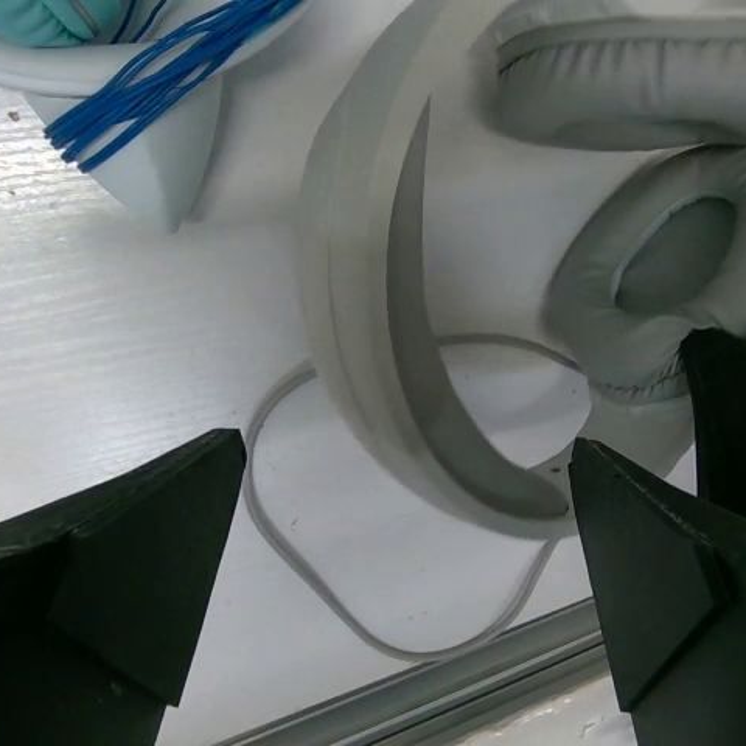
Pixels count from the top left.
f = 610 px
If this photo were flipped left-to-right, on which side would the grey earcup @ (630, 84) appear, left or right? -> Left.
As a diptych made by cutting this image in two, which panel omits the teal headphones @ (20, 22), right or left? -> Right.
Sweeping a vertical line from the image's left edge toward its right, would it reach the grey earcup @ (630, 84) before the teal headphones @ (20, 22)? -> No.
